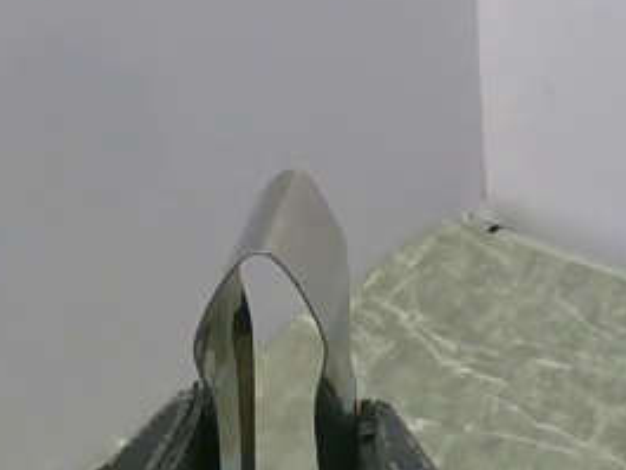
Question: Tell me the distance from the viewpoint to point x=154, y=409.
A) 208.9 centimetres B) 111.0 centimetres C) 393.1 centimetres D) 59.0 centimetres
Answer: D

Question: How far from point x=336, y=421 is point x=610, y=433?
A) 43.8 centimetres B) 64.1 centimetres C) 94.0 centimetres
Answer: A

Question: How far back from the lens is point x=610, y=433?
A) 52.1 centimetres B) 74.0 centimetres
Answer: A

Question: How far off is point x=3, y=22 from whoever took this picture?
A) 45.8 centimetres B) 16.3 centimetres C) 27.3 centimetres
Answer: A

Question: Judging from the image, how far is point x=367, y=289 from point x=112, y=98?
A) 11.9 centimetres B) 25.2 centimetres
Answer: B

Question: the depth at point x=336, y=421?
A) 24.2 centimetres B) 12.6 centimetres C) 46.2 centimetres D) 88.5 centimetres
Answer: B

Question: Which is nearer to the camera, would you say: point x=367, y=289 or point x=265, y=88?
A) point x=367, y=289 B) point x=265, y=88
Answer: B

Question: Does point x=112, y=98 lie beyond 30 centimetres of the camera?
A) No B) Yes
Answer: B

